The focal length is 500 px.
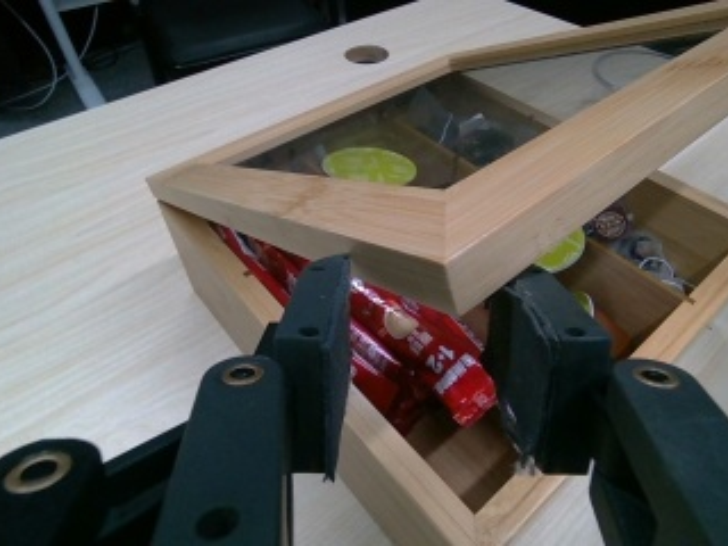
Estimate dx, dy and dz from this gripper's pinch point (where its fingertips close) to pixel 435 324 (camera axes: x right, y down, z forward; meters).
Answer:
(0.016, 0.013, 0.089)

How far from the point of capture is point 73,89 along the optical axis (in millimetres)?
1860

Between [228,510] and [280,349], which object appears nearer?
[228,510]

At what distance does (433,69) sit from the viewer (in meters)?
0.342

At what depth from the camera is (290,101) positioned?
1.593ft

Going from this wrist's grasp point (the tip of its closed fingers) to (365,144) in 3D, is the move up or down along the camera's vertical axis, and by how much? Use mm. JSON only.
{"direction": "up", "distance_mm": 81}

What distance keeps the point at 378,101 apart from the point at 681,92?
227mm

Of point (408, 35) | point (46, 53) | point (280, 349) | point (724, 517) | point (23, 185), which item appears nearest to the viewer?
point (724, 517)

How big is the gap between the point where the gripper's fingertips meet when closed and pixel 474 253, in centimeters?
3.6

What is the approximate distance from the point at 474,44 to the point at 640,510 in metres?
0.593

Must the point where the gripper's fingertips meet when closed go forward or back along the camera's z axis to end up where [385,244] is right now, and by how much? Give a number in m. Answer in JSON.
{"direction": "back", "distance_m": 0.022}

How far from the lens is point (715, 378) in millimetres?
266

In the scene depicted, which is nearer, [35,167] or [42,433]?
[42,433]

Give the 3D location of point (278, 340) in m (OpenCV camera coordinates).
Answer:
(-0.013, 0.010, 0.075)

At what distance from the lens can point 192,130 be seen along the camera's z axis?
452mm

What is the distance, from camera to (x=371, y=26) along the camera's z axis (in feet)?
2.006

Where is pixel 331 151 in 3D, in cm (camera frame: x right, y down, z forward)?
(-1.9, -7.0, 28.3)

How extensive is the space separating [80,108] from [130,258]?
5.786ft

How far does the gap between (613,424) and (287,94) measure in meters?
0.487

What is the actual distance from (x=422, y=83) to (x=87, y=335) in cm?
26.9

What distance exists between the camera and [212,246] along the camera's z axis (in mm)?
241

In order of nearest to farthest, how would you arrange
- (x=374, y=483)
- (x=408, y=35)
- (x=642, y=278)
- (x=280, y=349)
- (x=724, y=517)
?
(x=724, y=517) → (x=280, y=349) → (x=374, y=483) → (x=642, y=278) → (x=408, y=35)

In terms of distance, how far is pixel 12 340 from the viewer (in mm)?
298

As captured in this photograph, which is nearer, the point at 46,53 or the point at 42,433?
the point at 42,433

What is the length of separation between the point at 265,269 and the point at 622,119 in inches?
6.95

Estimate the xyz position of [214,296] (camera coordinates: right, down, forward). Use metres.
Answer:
(-0.080, 0.013, 0.269)

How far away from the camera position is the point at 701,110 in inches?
4.87
